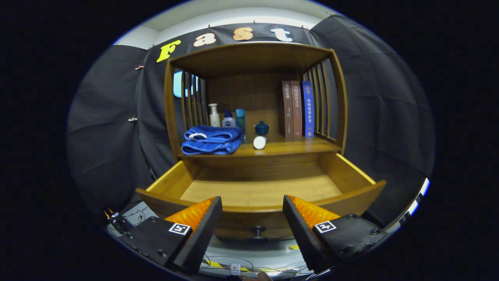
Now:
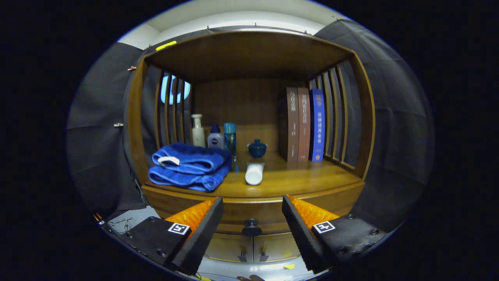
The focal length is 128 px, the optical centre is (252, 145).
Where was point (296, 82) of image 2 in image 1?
[292, 75]
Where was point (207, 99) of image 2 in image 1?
[219, 91]
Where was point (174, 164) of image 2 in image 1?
[202, 137]
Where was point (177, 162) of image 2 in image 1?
[205, 136]
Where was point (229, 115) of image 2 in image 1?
[238, 103]
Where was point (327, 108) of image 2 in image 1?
[316, 95]
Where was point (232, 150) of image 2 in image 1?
[242, 129]
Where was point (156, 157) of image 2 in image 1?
[187, 135]
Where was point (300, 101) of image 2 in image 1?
[292, 90]
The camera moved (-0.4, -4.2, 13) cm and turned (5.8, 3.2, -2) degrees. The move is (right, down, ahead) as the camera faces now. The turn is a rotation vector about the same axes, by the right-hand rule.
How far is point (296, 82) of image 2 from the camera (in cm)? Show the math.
In image 1: (292, 75)
Lens distortion: too large to triangulate
Estimated depth ≈ 49.4 cm
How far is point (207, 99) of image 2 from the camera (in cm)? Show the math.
In image 1: (219, 91)
Lens distortion: too large to triangulate
Estimated depth ≈ 51.2 cm
